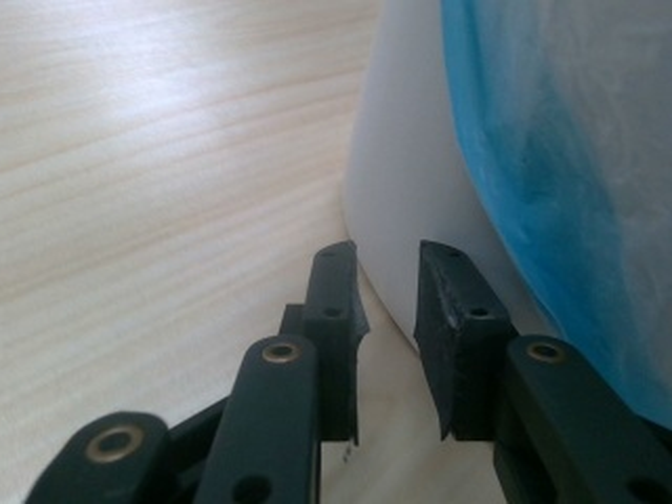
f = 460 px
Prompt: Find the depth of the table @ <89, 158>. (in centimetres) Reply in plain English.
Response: Estimated at 16.1 centimetres.

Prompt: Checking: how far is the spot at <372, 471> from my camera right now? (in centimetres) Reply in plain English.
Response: Around 12.1 centimetres.

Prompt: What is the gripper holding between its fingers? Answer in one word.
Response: Nothing

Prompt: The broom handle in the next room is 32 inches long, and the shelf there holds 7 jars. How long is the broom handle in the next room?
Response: 32 inches

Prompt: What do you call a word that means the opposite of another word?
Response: An antonym

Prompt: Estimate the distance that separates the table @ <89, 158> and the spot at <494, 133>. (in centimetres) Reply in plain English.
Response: Looks like 14.1 centimetres.

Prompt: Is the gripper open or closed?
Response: The gripper is partly open, with a gap between its fingers.

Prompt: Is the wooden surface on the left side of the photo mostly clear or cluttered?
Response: The wooden surface on the left is mostly clear.

